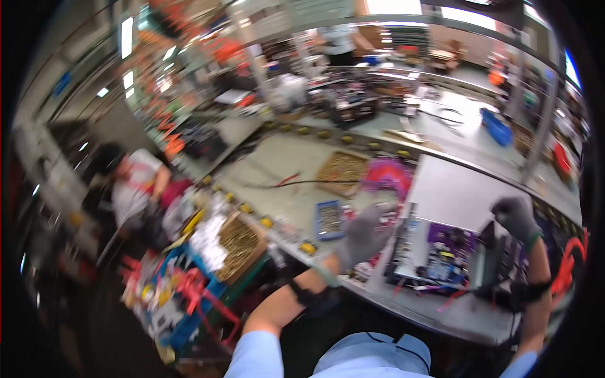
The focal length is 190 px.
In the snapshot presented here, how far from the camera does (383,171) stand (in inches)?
29.11

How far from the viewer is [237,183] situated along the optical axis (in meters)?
1.023

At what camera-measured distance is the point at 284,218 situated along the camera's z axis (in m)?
0.769

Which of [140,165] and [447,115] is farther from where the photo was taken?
[140,165]

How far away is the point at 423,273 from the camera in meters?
0.311

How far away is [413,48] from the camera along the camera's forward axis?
1690mm

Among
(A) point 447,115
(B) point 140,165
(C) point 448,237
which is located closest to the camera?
(C) point 448,237

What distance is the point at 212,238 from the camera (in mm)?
626

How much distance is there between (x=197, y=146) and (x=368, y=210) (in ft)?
4.163

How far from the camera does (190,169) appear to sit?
1.060 metres

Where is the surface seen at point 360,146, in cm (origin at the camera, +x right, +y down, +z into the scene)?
(29.1, -18.4, 88.6)

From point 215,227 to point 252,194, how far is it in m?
0.312

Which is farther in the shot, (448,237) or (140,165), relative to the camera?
(140,165)

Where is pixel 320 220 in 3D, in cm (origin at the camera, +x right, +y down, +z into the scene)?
(7.5, 13.2, 69.5)

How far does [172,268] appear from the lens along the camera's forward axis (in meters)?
0.571

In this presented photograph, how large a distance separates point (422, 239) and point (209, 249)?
0.649 metres

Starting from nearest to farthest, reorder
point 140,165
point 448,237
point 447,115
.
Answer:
1. point 448,237
2. point 447,115
3. point 140,165

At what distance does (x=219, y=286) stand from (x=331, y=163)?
688 mm

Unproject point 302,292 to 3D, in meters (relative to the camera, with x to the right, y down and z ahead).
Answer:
(0.004, 0.191, 0.305)

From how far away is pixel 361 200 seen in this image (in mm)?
743

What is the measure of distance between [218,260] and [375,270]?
505 millimetres

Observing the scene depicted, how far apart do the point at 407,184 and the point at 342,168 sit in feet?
0.979
